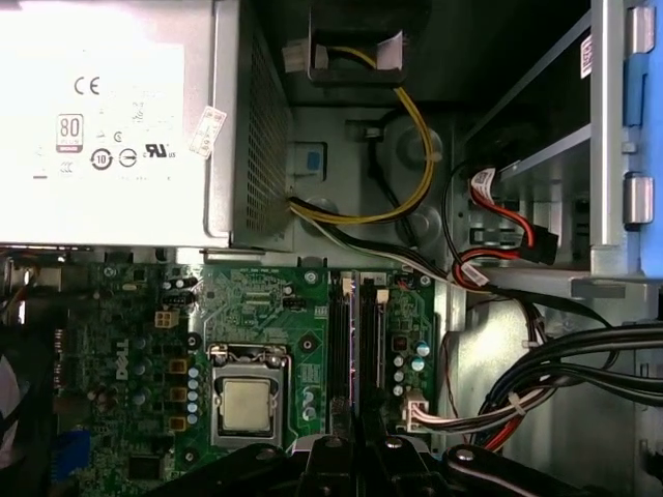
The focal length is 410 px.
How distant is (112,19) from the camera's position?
0.124 metres

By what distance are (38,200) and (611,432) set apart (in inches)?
13.68

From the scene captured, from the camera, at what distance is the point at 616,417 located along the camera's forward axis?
0.907 feet

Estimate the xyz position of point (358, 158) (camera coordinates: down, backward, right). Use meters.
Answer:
(-0.064, -0.274, 0.019)

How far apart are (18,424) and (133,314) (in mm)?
85

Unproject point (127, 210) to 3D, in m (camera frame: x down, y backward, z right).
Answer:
(-0.013, -0.124, -0.061)

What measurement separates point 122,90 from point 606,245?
0.488 feet

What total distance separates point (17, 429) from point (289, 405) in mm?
142

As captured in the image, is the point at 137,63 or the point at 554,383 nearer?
the point at 137,63

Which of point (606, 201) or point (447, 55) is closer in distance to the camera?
point (606, 201)

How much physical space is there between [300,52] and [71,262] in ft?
0.637

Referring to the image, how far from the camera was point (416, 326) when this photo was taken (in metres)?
0.261

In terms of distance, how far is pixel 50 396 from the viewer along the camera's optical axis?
0.712 ft

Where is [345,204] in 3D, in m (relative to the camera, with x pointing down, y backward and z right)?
(-0.033, -0.274, 0.010)

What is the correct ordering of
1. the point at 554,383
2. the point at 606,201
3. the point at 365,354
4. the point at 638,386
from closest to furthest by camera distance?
the point at 606,201
the point at 638,386
the point at 554,383
the point at 365,354

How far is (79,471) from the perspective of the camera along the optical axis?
264 mm

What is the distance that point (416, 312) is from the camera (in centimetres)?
26.1

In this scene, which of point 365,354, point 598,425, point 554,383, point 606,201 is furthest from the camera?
point 598,425

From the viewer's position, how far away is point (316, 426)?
0.861 ft

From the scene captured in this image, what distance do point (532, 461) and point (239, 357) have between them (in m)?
0.209

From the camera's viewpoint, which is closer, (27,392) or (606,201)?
(606,201)

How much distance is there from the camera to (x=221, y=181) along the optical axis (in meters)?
0.123

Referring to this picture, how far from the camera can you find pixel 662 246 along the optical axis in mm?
110
